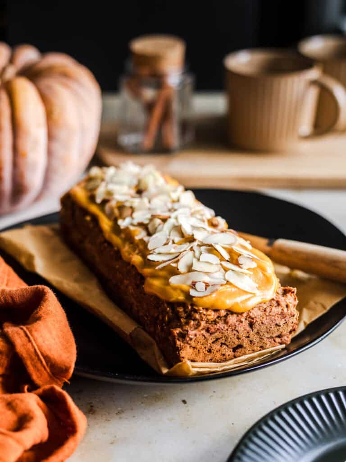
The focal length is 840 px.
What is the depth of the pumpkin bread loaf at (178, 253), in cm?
54.3
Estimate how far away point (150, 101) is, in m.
0.821
